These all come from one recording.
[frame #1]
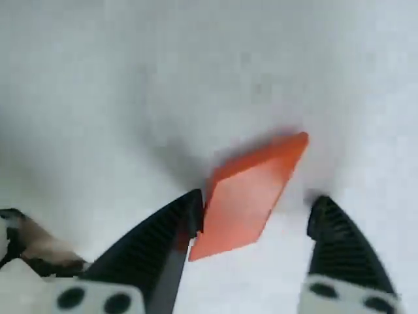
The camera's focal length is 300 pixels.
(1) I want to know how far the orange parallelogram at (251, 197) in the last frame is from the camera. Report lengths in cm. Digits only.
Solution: 12.6
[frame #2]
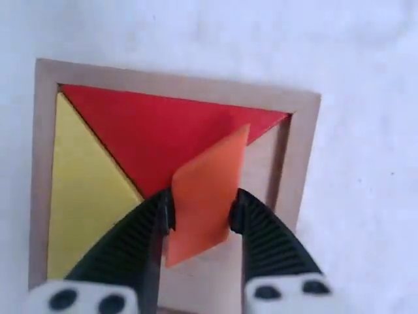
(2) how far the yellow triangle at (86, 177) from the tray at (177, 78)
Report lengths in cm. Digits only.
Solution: 6.9
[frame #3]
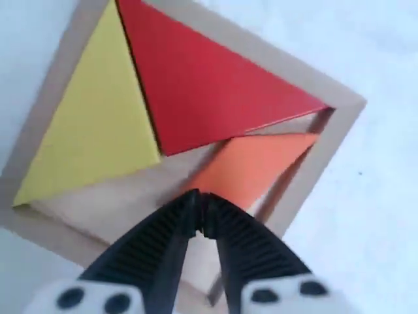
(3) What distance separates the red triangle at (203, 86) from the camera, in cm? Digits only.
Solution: 12.9
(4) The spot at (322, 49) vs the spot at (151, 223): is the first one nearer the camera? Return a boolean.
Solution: False
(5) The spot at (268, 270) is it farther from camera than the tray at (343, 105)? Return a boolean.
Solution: False
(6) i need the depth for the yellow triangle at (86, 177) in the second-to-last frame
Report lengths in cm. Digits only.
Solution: 15.3
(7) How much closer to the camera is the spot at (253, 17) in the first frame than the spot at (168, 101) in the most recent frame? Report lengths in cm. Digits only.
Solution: 3.5
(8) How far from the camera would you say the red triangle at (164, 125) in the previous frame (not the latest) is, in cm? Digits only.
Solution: 14.2
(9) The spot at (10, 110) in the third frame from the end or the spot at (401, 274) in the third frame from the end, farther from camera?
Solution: spot at (401, 274) in the third frame from the end
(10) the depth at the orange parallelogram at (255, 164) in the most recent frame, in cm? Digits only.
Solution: 13.5
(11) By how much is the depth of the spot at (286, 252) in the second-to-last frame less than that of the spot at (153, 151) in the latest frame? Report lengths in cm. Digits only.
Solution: 4.0
